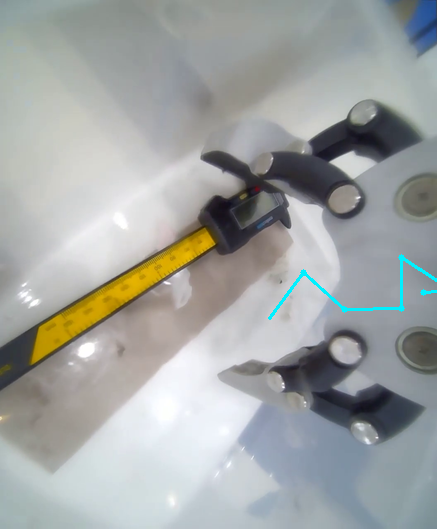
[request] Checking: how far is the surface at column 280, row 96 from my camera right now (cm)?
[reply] 17.3 cm.
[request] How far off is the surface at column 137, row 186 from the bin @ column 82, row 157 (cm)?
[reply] 3.2 cm.
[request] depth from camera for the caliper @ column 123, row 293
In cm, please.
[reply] 10.3 cm.
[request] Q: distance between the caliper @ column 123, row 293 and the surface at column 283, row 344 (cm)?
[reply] 12.8 cm.
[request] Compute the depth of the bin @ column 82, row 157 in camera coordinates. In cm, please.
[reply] 10.6 cm.
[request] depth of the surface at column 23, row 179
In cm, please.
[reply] 9.4 cm.
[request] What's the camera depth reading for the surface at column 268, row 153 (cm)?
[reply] 7.9 cm.
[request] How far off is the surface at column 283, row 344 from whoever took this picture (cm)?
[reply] 16.0 cm.
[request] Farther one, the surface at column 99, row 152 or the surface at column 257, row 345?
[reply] The surface at column 257, row 345.
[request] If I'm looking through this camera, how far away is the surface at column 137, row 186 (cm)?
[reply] 11.7 cm.
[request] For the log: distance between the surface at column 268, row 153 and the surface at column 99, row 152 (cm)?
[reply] 9.5 cm.
